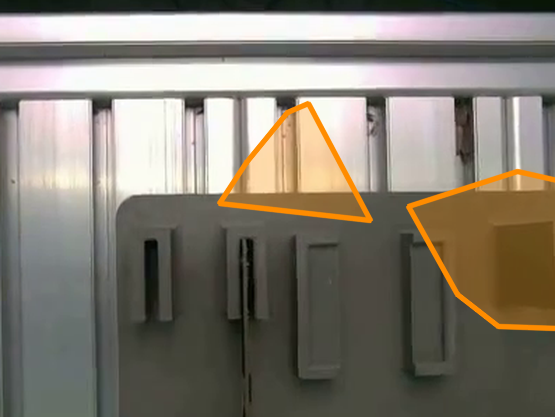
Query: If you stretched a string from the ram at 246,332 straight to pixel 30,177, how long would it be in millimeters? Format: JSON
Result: {"result_mm": 113}
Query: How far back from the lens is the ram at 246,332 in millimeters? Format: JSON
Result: {"result_mm": 222}
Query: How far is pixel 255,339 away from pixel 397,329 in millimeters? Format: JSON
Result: {"result_mm": 60}
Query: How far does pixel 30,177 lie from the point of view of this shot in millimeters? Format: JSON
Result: {"result_mm": 229}
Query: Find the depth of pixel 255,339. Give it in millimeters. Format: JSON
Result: {"result_mm": 229}
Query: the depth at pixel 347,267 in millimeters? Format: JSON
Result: {"result_mm": 236}
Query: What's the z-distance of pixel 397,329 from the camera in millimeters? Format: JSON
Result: {"result_mm": 237}
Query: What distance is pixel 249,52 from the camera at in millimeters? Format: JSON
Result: {"result_mm": 248}
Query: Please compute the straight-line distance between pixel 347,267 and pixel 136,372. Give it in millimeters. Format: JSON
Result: {"result_mm": 98}
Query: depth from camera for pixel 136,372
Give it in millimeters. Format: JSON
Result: {"result_mm": 222}
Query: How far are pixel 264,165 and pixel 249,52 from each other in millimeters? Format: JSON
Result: {"result_mm": 51}
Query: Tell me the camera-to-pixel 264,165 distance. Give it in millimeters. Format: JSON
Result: {"result_mm": 243}
